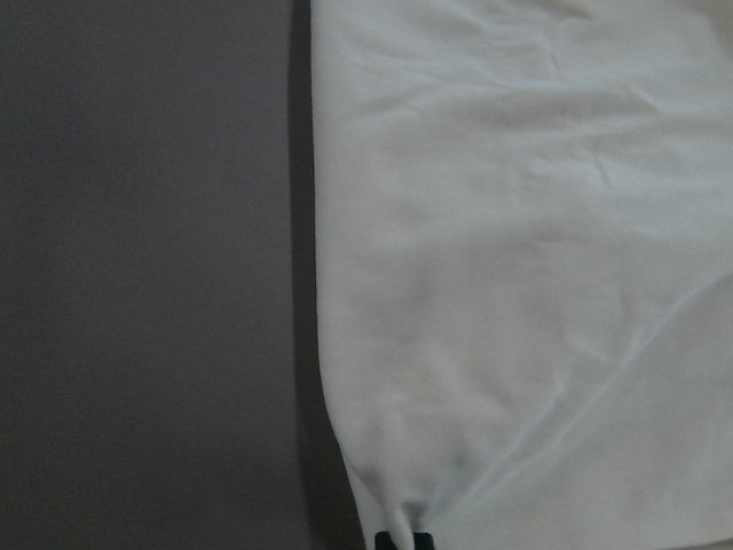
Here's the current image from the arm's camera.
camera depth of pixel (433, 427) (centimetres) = 16.4
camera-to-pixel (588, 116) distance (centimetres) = 20.3
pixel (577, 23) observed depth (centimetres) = 21.1
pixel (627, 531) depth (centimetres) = 17.6
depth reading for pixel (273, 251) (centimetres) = 17.1
